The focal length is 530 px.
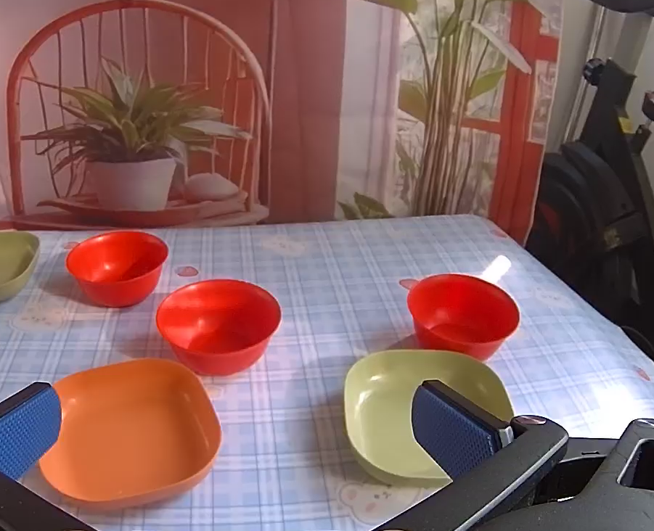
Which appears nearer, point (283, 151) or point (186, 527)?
point (186, 527)

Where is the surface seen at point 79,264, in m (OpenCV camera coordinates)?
(-0.288, -0.001, 0.590)

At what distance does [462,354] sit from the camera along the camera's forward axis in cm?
50.6

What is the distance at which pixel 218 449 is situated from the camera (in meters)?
0.398

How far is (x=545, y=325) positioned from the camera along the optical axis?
2.016ft

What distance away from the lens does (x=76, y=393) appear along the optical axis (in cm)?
43.9

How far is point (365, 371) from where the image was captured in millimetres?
498

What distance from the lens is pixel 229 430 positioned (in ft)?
1.492

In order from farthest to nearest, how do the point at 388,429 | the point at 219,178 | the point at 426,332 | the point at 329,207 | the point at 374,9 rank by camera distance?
the point at 329,207 → the point at 219,178 → the point at 374,9 → the point at 426,332 → the point at 388,429

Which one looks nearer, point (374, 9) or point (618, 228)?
point (374, 9)

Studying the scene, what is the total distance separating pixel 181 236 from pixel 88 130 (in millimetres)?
236

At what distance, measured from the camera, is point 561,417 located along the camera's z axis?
0.487 m

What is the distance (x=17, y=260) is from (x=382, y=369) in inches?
19.54

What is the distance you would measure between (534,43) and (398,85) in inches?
10.47

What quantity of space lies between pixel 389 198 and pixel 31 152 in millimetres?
611

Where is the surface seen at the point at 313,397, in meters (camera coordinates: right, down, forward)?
(-0.011, 0.122, 0.498)

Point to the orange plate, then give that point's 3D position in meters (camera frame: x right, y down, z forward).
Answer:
(135,434), at (-0.160, 0.146, 0.428)

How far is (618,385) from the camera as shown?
52.6 centimetres
